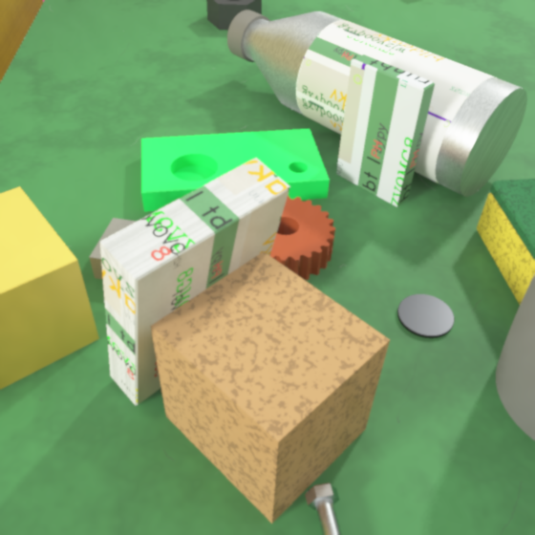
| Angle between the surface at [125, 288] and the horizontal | 90 deg |
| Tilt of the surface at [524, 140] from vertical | 90 deg |
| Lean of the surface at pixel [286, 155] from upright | 90 deg |
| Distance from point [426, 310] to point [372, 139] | 0.10 metres |
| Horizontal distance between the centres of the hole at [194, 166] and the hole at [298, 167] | 0.06 metres |
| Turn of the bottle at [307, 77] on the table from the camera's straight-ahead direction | 47 deg |
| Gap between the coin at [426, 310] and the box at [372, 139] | 0.06 metres |
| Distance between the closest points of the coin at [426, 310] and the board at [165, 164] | 0.08 metres |
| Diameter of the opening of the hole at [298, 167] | 0.01 metres |
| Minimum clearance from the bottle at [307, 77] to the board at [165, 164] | 0.01 metres |
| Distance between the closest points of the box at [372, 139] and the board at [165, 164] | 0.01 metres |
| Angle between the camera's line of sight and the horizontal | 44 deg |
